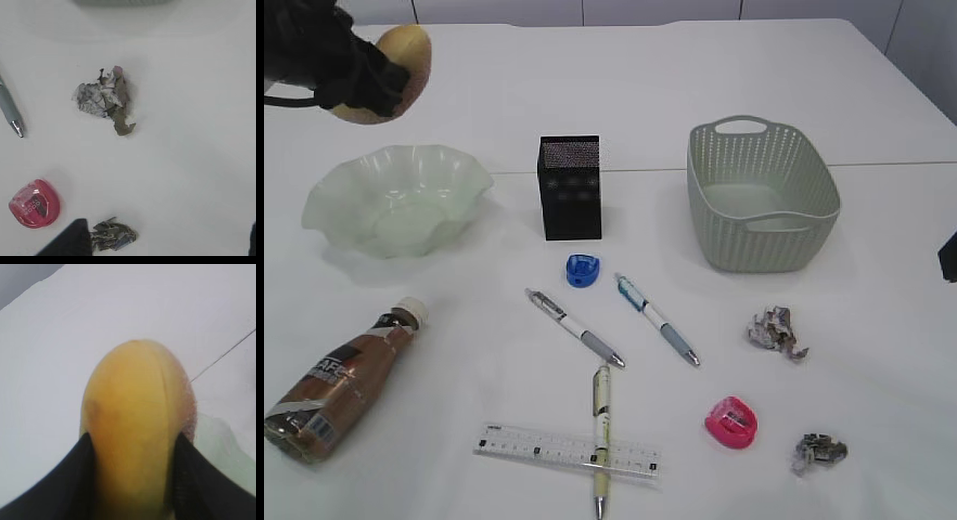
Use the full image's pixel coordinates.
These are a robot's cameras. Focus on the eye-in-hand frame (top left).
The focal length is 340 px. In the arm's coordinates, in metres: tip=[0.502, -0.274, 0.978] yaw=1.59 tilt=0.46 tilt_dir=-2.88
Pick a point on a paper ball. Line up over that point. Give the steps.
Paper ball: pixel (112, 235)
Where the gripper would land: (191, 187)
Error right in the picture ≈ -0.068 m
Error up in the picture ≈ -0.040 m
Picture right, in the arm's axes = (cos(yaw), sin(yaw)) = (cos(1.59), sin(1.59)) = (-0.019, 1.000)
Picture up, in the arm's axes = (-sin(yaw), cos(yaw)) = (-1.000, -0.019)
Move = error right × picture right + error up × picture up = -0.068 × (-0.019, 1.000) + (-0.040) × (-1.000, -0.019) = (0.041, -0.067) m
Target = tip + move = (0.502, -0.274) + (0.041, -0.067) = (0.543, -0.341) m
Length of the move = √(0.041² + (-0.067)²) = 0.079 m
Lined up to begin with (within 0.02 m)? 0.079 ≥ 0.02, so no
